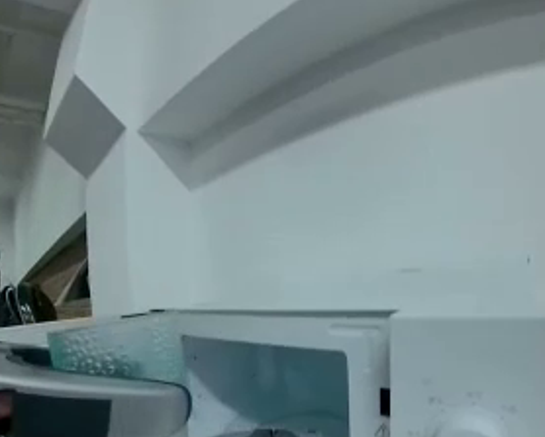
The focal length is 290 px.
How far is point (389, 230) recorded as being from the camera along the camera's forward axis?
0.461 m

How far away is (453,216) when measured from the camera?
0.396m

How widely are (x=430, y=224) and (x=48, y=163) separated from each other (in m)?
2.519

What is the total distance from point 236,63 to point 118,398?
0.617 m

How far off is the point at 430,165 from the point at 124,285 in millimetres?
720

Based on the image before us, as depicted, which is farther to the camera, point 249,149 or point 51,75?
point 51,75

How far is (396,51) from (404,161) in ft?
0.677

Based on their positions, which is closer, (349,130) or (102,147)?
(349,130)

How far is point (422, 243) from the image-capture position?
1.383 ft

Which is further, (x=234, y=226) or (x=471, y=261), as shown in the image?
(x=234, y=226)

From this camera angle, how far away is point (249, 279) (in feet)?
2.158

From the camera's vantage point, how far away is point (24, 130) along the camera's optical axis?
269.0cm

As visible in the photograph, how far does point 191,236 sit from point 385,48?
2.114 feet

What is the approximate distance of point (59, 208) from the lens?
1.590m

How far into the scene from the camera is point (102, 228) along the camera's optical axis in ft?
2.756

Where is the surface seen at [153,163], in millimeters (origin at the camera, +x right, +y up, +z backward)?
(-322, 157, -797)

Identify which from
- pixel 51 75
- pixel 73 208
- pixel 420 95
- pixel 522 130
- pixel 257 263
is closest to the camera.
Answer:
pixel 522 130

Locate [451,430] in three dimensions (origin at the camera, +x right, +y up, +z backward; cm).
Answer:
(9.3, -10.4, -11.1)

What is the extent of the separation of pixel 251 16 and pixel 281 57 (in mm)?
101

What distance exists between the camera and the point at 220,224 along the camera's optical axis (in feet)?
2.459

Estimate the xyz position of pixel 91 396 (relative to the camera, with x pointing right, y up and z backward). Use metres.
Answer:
(-0.071, -0.065, -0.090)

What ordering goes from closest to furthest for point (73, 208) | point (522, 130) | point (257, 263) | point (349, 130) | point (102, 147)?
point (522, 130), point (349, 130), point (257, 263), point (102, 147), point (73, 208)

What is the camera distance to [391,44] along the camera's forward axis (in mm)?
494
